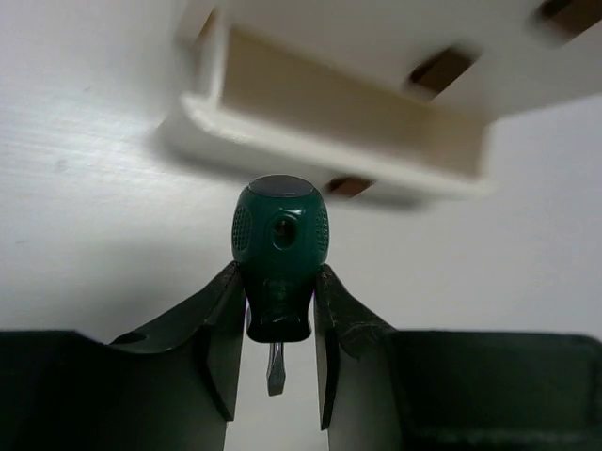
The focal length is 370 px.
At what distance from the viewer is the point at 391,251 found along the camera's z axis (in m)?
0.367

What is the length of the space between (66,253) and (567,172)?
623 millimetres

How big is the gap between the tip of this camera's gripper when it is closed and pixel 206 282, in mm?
144

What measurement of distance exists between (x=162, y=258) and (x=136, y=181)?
2.22 inches

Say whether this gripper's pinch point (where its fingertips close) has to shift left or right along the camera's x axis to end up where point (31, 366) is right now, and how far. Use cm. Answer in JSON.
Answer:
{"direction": "left", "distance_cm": 1.8}

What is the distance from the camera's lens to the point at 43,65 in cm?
22.5

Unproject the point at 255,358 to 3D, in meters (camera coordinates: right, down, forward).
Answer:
(-0.031, 0.105, 0.298)

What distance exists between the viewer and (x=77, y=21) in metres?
0.233

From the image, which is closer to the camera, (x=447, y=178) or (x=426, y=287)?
(x=447, y=178)

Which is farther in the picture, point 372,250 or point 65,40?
point 372,250

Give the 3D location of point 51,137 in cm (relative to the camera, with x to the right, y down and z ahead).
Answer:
(-15.1, -5.7, 22.8)

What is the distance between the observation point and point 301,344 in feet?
1.044

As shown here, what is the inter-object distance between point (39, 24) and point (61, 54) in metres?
0.019

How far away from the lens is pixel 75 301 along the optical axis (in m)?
0.236

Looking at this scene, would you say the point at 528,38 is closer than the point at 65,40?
Yes

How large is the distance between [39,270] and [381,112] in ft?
1.009

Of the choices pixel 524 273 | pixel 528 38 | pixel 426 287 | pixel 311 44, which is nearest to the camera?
pixel 528 38

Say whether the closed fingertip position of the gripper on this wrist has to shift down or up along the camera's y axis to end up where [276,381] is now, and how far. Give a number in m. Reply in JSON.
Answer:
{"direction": "down", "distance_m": 0.044}

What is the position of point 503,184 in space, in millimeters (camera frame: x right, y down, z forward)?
(260, -55, 454)

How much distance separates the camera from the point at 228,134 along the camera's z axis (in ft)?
0.674

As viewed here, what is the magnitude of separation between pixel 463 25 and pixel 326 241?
13.1cm

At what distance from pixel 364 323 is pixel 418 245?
0.320 metres

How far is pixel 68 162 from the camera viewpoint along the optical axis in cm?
23.2

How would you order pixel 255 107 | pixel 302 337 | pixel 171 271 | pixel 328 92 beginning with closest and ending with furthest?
pixel 302 337 → pixel 171 271 → pixel 255 107 → pixel 328 92

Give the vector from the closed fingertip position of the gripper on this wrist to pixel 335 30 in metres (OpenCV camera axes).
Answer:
(0.028, -0.124, 0.048)

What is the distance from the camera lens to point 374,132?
352 millimetres

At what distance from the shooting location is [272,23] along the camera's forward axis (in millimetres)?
198
